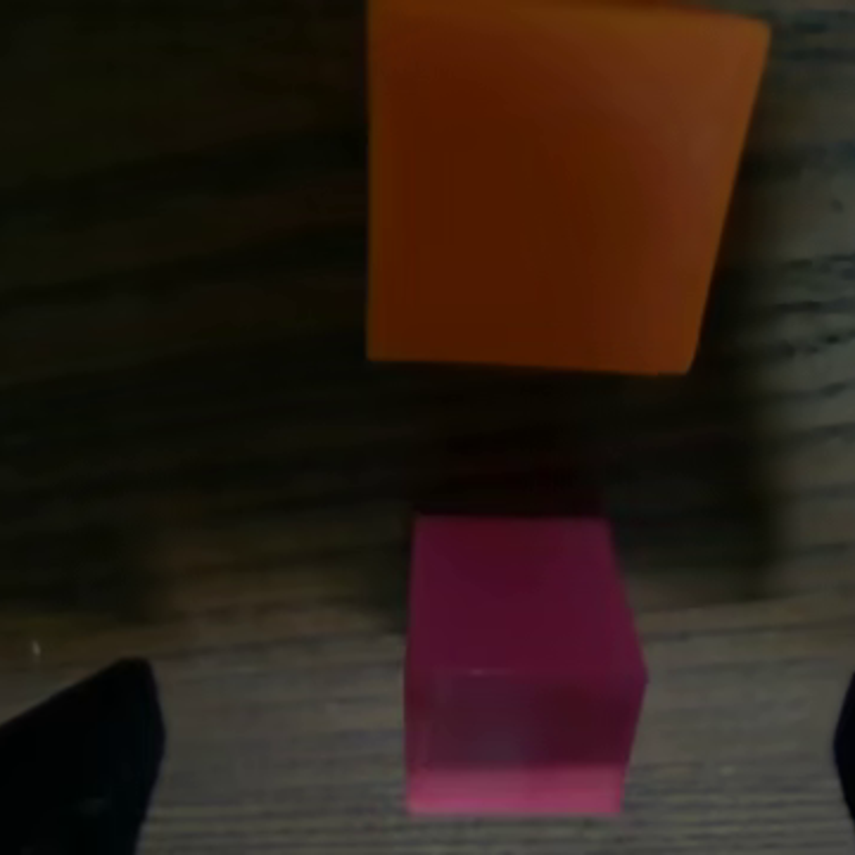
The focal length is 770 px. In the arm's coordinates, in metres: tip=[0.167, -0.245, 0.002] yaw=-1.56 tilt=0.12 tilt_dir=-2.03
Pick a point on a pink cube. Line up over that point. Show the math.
Pink cube: at (523, 666)
Where the gripper would land: (490, 714)
Error right in the picture ≈ 0.003 m
Error up in the picture ≈ 0.016 m
Picture right, in the arm's axes = (cos(yaw), sin(yaw)) = (cos(-1.56), sin(-1.56)) = (0.011, -1.000)
Picture up, in the arm's axes = (-sin(yaw), cos(yaw)) = (1.000, 0.011)
Move = error right × picture right + error up × picture up = 0.003 × (0.011, -1.000) + 0.016 × (1.000, 0.011) = (0.016, -0.003) m
Target = tip + move = (0.167, -0.245) + (0.016, -0.003) = (0.183, -0.248) m
Distance to move = √(0.016² + (-0.003)²) = 0.016 m
Lined up to begin with (within 0.02 m)? 0.016 < 0.02, so yes
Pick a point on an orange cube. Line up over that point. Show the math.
Orange cube: at (561, 184)
Where the gripper would land: (490, 714)
Error right in the picture ≈ 0.006 m
Error up in the picture ≈ 0.067 m
Picture right, in the arm's axes = (cos(yaw), sin(yaw)) = (cos(-1.56), sin(-1.56)) = (0.011, -1.000)
Picture up, in the arm's axes = (-sin(yaw), cos(yaw)) = (1.000, 0.011)
Move = error right × picture right + error up × picture up = 0.006 × (0.011, -1.000) + 0.067 × (1.000, 0.011) = (0.067, -0.005) m
Target = tip + move = (0.167, -0.245) + (0.067, -0.005) = (0.234, -0.250) m
Distance to move = √(0.067² + (-0.005)²) = 0.067 m
Lined up to begin with (within 0.02 m)? 0.067 ≥ 0.02, so no
